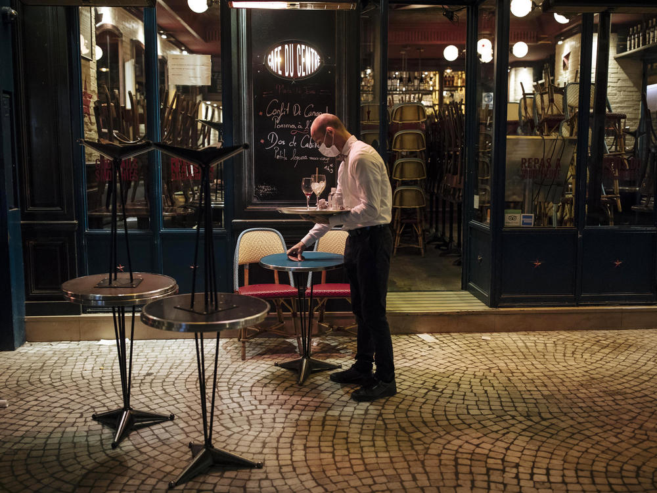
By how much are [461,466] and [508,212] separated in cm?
342

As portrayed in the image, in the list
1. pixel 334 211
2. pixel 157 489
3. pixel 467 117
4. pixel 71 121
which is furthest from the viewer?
pixel 467 117

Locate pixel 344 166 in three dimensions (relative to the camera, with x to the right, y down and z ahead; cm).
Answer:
(12, -57, 464)

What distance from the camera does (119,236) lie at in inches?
240

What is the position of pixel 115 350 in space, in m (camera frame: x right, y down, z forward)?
(-1.87, 0.91, 5.66)

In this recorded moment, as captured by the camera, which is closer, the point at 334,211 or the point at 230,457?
the point at 230,457

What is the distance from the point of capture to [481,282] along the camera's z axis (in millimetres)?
6695

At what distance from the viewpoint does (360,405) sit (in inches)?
173

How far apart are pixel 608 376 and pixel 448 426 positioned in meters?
1.70

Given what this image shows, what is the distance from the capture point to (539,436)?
3.91 meters

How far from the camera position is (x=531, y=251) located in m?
6.38

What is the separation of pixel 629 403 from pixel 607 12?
3.85m

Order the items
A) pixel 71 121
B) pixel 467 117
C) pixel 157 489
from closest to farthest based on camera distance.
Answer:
1. pixel 157 489
2. pixel 71 121
3. pixel 467 117

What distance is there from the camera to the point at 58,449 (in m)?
3.73

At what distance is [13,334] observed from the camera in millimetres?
5562

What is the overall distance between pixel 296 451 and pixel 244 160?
3051mm

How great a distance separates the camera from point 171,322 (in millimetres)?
2932

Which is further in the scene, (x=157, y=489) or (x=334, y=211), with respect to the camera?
(x=334, y=211)

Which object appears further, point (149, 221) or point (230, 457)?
point (149, 221)

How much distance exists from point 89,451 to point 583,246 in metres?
4.87

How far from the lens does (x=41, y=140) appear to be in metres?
5.76

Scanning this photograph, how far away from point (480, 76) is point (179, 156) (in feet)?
14.5

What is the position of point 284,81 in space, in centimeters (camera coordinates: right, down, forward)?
(-41, -151, 593)
